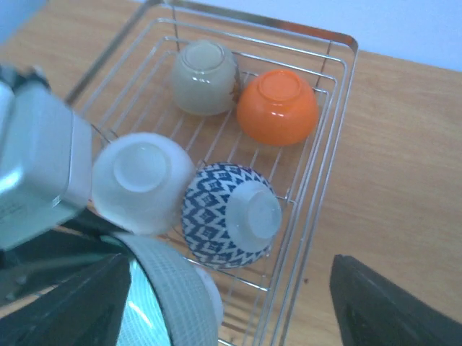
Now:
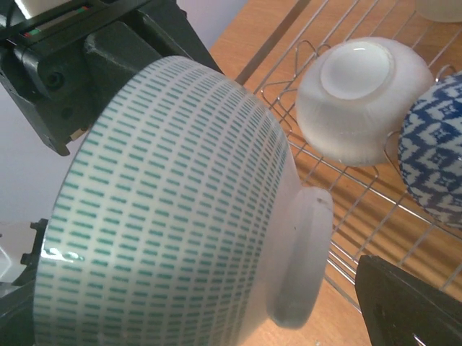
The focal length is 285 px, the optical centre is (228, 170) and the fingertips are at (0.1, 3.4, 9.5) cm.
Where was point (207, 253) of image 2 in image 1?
out of view
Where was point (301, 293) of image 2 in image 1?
out of view
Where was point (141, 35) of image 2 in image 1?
out of view
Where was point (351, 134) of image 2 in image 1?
[145, 215]
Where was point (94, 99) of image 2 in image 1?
out of view
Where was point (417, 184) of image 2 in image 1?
[197, 249]
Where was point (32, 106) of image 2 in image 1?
out of view
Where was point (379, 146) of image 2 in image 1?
[168, 223]
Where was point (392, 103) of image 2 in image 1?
[171, 191]
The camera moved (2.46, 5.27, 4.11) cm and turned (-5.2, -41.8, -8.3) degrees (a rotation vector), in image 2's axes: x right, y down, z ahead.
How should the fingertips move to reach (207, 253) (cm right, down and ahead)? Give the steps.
In image 1: out of view, so can't triangulate
Depth ≈ 6.2 cm
Right of the camera = (x - centre x) * depth / focal length = (207 - 228) * 6.2 / 285 = -0.5 cm
Down from the camera = (y - centre y) * depth / focal length = (253 - 170) * 6.2 / 285 = 1.8 cm
From the fingertips = (right, down, depth) - fingertips = (-0.5, 1.8, 6.2) - (0.1, 3.4, 9.5) = (-0.6, -1.6, -3.3) cm
Between the fingers? no
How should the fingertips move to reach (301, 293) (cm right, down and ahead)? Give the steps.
In image 1: out of view, so can't triangulate
Depth ≈ 7.7 cm
Right of the camera = (x - centre x) * depth / focal length = (301 - 228) * 7.7 / 285 = 2.0 cm
Down from the camera = (y - centre y) * depth / focal length = (293 - 170) * 7.7 / 285 = 3.3 cm
From the fingertips = (right, down, depth) - fingertips = (2.0, 3.3, 7.7) - (0.1, 3.4, 9.5) = (1.9, -0.1, -1.8) cm
Between the fingers? yes
